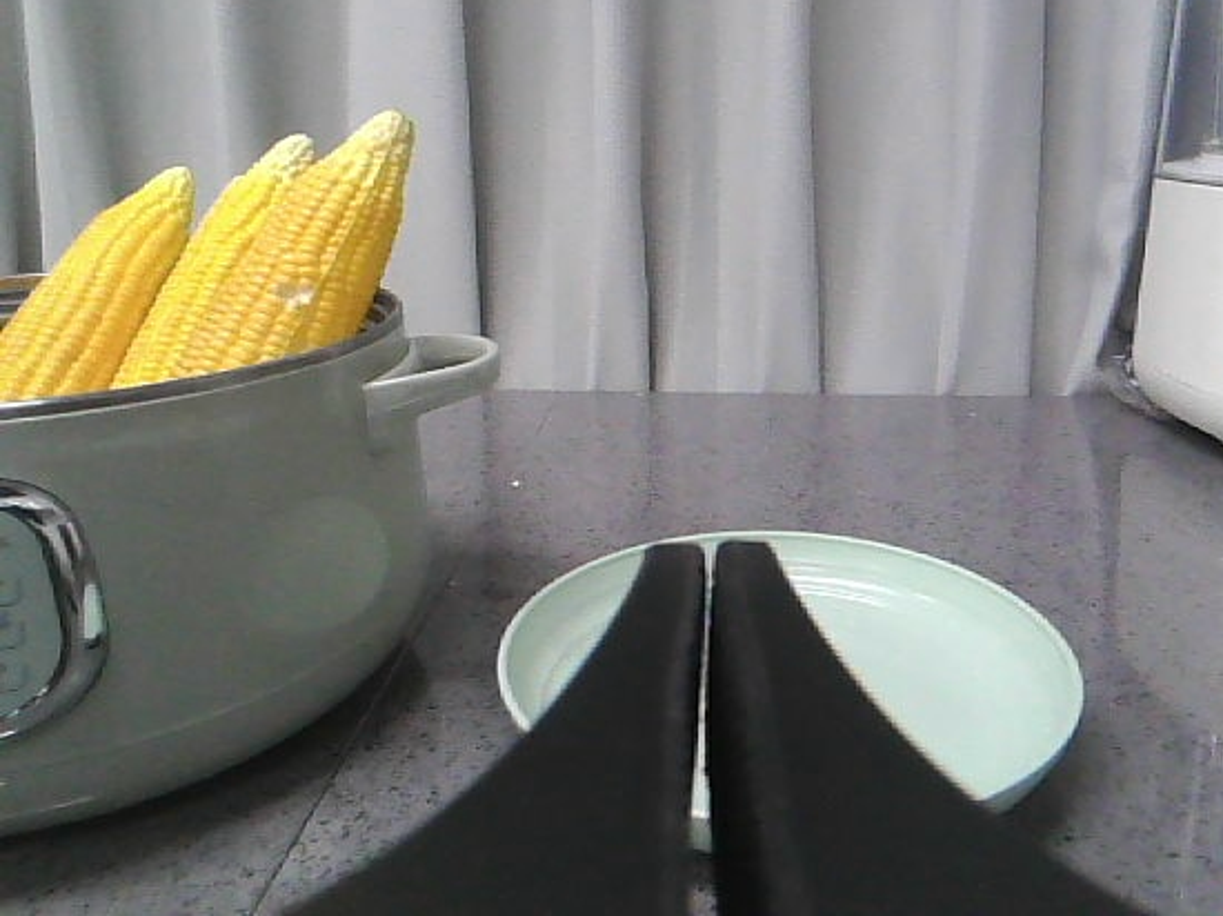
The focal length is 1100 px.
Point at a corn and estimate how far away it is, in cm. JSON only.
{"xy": [67, 339], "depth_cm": 42.7}
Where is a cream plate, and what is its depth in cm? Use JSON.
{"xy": [970, 672], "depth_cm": 40.3}
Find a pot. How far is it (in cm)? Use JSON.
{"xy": [214, 550], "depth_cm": 32.1}
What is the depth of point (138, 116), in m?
0.812
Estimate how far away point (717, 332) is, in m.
0.843
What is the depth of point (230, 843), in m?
0.332
